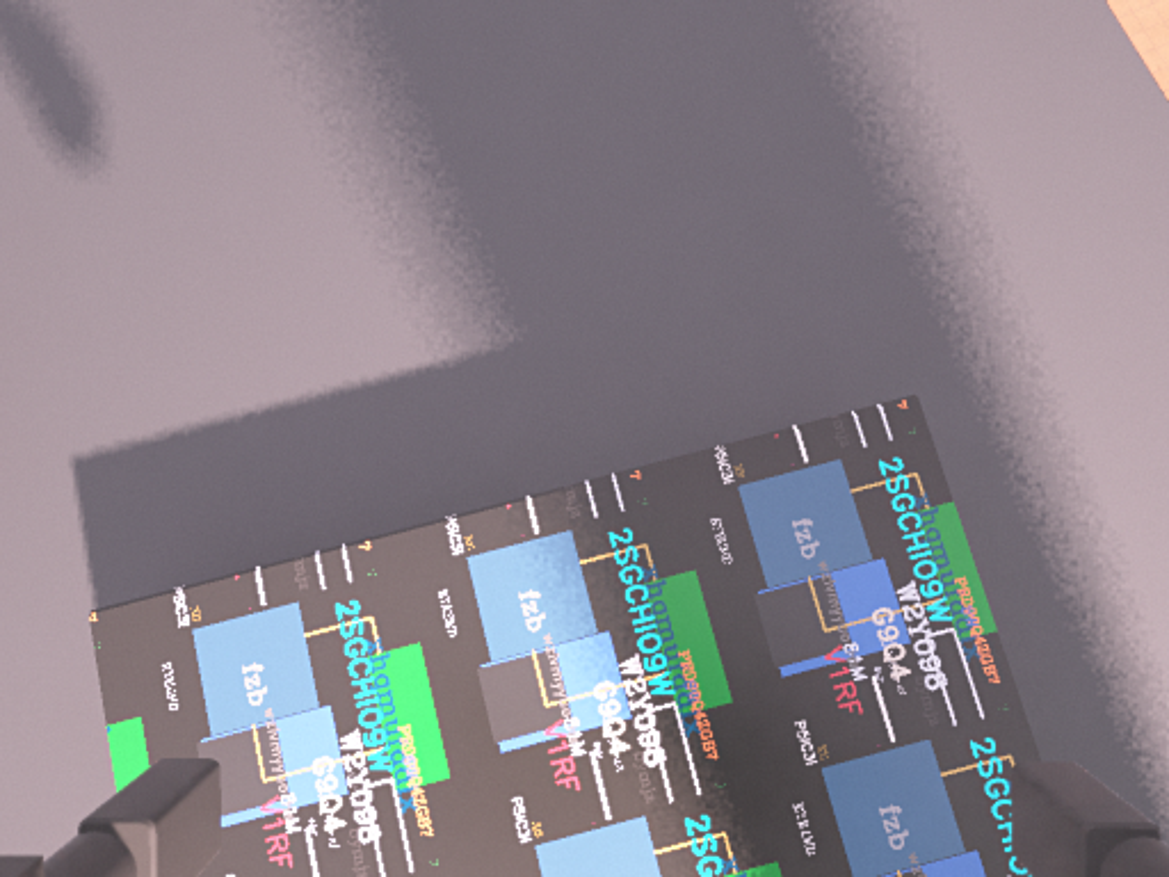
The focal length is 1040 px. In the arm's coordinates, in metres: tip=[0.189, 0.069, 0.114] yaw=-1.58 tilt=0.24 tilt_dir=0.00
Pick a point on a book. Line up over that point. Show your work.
Book: at (606, 679)
Spot straight below the gripper: (613, 752)
Offset right in the picture ≈ -0.001 m
Offset up in the picture ≈ 0.016 m
Picture right, in the arm's axes = (cos(yaw), sin(yaw)) = (cos(-1.58), sin(-1.58)) = (-0.009, -1.000)
Picture up, in the arm's axes = (-sin(yaw), cos(yaw)) = (1.000, -0.009)
Move = offset right × picture right + offset up × picture up = -0.001 × (-0.009, -1.000) + 0.016 × (1.000, -0.009) = (0.016, 0.001) m
Goal = tip + move = (0.189, 0.069) + (0.016, 0.001) = (0.205, 0.070) m
Length of the move = √(0.016² + 0.001²) = 0.016 m
Lined up before the move (within 0.02 m)? 0.016 < 0.02, so yes
